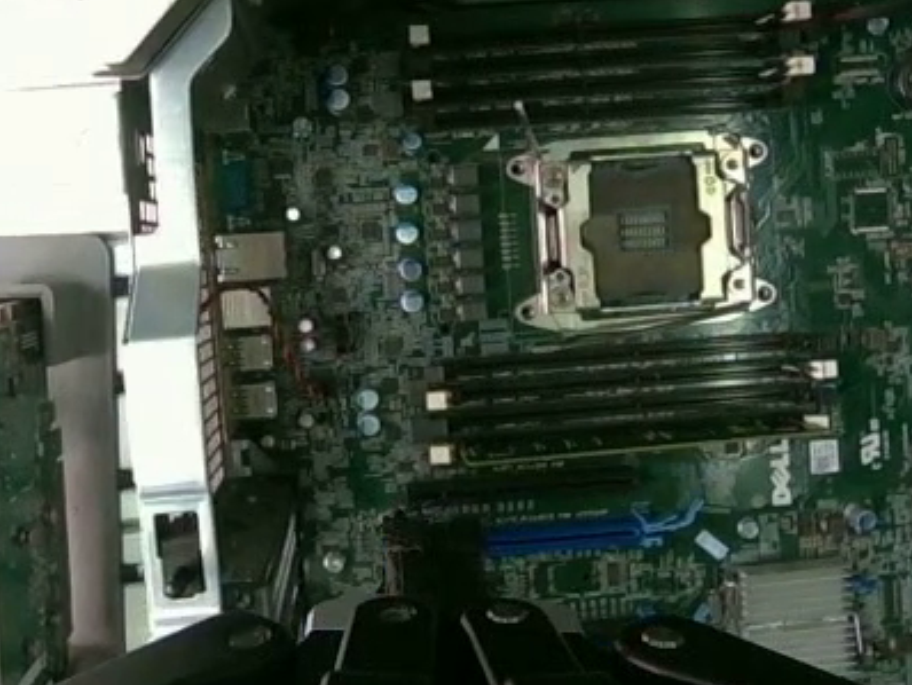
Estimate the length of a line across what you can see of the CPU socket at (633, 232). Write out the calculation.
True size ≈ 8.4 cm
Edges: (537, 239), (751, 225)
Size in the image = √((751 − 537)² + (239 − 225)²) = 214 px
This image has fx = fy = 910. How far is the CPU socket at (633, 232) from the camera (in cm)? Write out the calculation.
Distance = focal length × true size ÷ size in the image = 910 × 8.4 ÷ 214 = 35.7 cm
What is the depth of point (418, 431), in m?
0.351
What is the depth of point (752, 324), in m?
0.353
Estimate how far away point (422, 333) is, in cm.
35.1
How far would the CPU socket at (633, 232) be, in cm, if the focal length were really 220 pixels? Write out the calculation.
Distance = focal length × true size ÷ size in the image = 220 × 8.4 ÷ 214 = 8.6 cm
